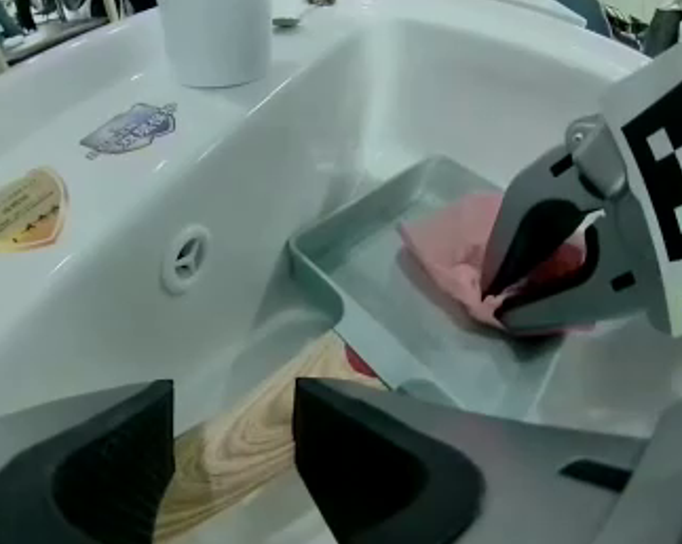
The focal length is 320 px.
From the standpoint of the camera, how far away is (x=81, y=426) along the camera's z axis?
0.051 metres

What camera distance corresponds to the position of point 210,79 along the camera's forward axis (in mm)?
120

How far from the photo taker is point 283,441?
119 millimetres

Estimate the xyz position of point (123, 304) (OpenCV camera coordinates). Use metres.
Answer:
(-0.068, 0.013, 0.086)

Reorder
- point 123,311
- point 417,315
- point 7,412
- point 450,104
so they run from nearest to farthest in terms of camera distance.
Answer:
point 7,412 → point 123,311 → point 417,315 → point 450,104

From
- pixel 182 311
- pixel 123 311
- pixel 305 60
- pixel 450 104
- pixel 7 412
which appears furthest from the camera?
pixel 450 104

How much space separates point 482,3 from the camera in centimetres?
26.5

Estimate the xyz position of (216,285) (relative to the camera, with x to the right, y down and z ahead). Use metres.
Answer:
(-0.054, 0.007, 0.134)

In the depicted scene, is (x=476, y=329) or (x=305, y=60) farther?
(x=476, y=329)

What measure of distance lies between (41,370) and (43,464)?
41 mm

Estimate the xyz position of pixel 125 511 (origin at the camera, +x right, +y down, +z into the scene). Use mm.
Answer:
(-47, 62, 58)

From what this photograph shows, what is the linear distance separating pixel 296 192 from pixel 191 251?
0.296 ft

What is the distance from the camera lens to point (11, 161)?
0.077 m

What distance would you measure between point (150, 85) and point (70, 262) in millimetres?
108

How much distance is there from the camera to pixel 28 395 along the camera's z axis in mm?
59

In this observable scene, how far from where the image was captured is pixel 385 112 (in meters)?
0.303

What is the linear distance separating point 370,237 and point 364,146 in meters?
0.100

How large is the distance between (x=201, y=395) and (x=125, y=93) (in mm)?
160

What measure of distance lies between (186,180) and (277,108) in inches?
2.54

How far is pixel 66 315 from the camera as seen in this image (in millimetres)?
67

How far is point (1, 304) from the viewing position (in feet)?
0.174

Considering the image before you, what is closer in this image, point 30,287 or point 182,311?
point 30,287

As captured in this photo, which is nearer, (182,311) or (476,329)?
(182,311)
